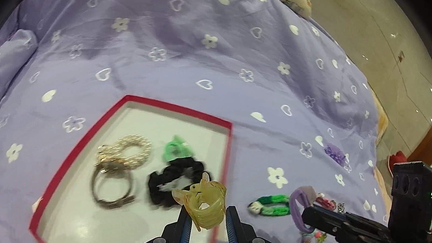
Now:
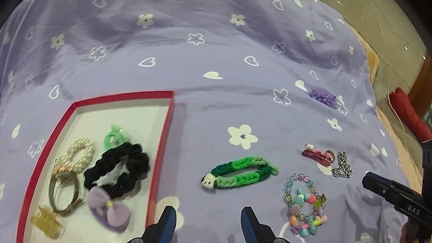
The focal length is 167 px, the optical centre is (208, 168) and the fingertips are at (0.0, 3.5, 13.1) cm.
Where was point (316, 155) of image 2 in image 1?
[324, 202]
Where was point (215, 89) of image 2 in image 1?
[259, 130]
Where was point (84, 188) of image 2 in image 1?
[138, 187]
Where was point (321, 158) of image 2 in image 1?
[327, 205]
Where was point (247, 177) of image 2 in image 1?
[280, 210]
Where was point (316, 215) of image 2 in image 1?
out of view
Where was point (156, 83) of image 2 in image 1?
[212, 108]
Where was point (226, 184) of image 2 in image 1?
[266, 212]
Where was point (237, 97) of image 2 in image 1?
[275, 142]
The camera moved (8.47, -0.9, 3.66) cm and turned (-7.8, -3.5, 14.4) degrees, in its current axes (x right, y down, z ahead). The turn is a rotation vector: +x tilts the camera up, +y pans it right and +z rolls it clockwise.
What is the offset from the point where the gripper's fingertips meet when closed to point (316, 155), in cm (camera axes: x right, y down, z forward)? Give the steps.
Match in image 1: (324, 202)
Lens distortion: too large to triangulate
Depth ≈ 21.9 cm
Right of the camera ≈ 16.7 cm
Down from the camera ≈ -2.1 cm
Offset = (right, down, depth) − fingertips = (16.7, -2.1, 21.9) − (0.0, 3.5, 13.1) = (16.7, -5.6, 8.8) cm
Between the fingers? no
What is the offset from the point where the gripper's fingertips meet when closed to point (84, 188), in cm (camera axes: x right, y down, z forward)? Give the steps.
Match in image 1: (138, 187)
Lens distortion: too large to triangulate
Depth ≈ 17.0 cm
Right of the camera ≈ -15.9 cm
Down from the camera ≈ 2.6 cm
Offset = (right, down, depth) − fingertips = (-15.9, 2.6, 17.0) − (0.0, 3.5, 13.1) = (-15.9, -0.9, 3.9) cm
Between the fingers? no
